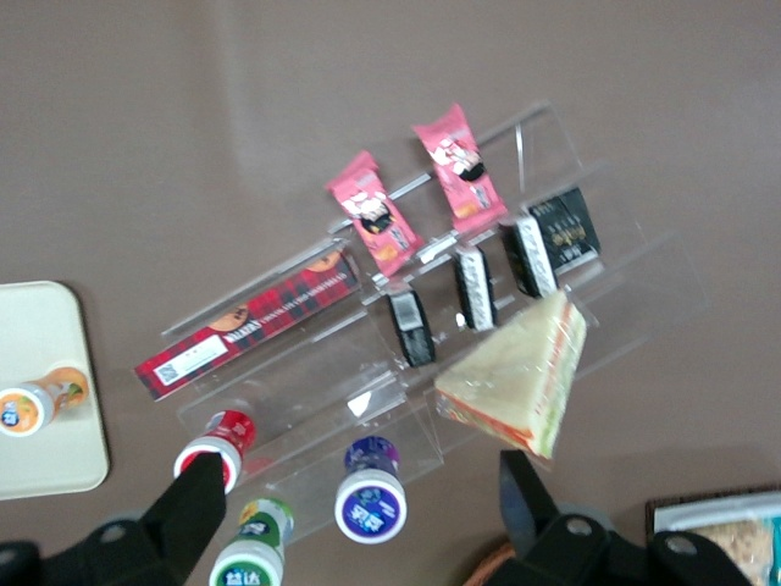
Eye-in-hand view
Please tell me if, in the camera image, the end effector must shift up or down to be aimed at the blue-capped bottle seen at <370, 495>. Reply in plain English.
Head down to aim at the blue-capped bottle seen at <370, 495>.
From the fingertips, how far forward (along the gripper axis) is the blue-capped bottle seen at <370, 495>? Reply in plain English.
The blue-capped bottle seen at <370, 495>: 193 millimetres.
